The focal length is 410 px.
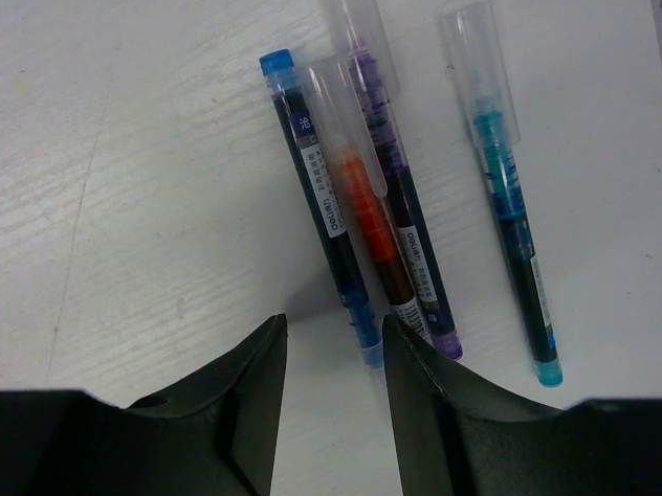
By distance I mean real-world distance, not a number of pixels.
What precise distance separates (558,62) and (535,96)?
0.039 ft

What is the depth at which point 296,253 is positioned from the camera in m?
0.149

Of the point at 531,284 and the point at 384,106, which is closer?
the point at 384,106

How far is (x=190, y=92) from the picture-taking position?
129mm

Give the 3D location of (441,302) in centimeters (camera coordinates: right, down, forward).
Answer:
(4.0, 2.0, 14.7)

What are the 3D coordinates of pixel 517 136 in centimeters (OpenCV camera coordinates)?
(6.2, -3.7, 13.5)

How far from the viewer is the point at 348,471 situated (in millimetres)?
186

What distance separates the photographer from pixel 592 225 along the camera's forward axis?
0.485 ft

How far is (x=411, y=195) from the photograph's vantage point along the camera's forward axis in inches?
5.31

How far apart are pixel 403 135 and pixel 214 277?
0.083 metres

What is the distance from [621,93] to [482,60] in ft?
0.161

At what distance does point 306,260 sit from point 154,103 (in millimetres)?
71

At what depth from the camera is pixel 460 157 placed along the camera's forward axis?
5.47 inches

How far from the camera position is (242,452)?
0.259ft

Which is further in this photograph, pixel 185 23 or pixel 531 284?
pixel 531 284

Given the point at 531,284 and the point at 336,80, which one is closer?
the point at 336,80

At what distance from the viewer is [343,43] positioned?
0.126 metres

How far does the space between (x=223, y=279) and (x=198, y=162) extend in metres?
0.043

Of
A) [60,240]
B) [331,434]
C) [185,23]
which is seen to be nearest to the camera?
[185,23]

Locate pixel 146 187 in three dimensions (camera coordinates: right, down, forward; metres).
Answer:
(-0.062, -0.020, 0.139)

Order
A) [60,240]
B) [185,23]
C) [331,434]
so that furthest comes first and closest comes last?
[331,434] → [60,240] → [185,23]

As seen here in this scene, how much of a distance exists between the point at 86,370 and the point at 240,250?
8.2 centimetres

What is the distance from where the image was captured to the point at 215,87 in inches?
5.08
